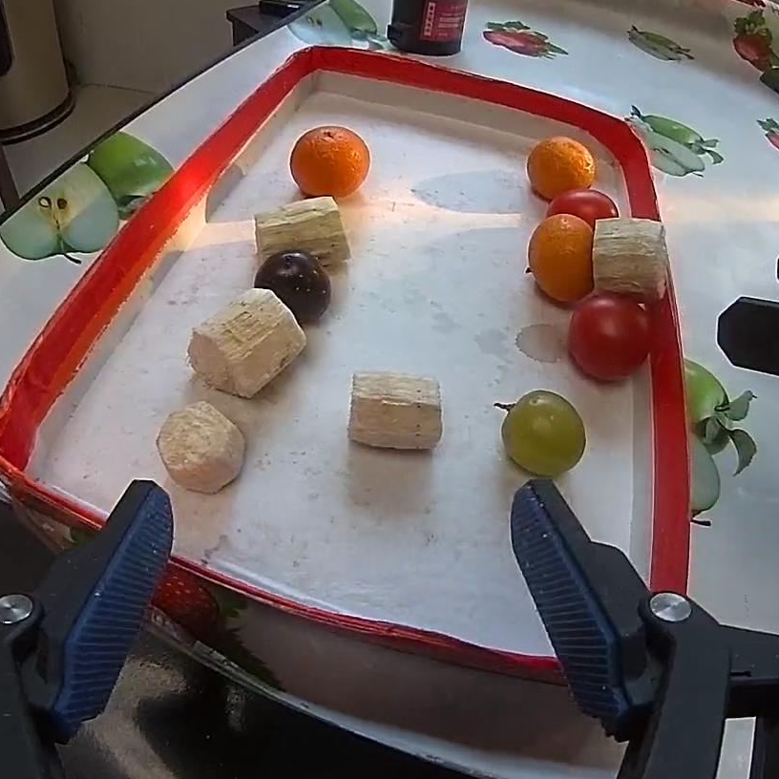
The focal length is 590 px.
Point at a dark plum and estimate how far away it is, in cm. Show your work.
Location: (291, 285)
Endpoints: (267, 256), (327, 306)
Apparent size = √((327 − 267)² + (306 − 256)²) = 78 px
Actual size ≈ 2.8 cm
Distance from the camera = focal length × actual size ÷ apparent size = 590 × 2.8 ÷ 78 = 21.2 cm
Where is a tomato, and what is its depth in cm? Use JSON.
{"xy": [609, 334], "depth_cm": 19.6}
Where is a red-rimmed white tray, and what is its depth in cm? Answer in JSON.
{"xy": [477, 102], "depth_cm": 32.6}
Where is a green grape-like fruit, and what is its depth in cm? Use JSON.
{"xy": [542, 432], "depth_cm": 17.1}
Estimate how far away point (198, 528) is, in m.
0.166
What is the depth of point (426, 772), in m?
0.116
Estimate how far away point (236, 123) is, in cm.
26.8
